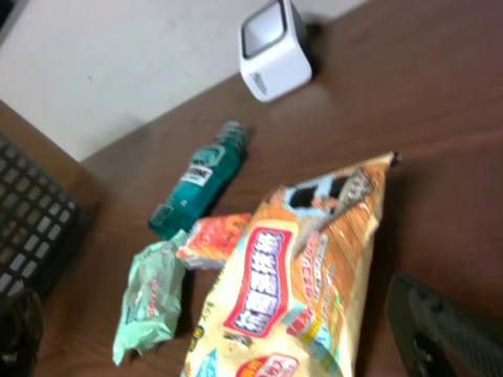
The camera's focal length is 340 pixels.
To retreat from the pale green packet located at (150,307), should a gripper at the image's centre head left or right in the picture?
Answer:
right
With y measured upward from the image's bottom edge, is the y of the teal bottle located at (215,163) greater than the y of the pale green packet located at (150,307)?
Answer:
yes
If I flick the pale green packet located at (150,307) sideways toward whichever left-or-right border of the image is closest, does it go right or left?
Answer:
left
